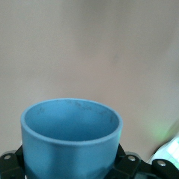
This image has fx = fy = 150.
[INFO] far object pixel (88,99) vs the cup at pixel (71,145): pixel (88,99)
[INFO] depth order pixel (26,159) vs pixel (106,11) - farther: pixel (106,11)
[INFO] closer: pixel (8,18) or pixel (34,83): pixel (8,18)
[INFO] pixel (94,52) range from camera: 0.436 meters
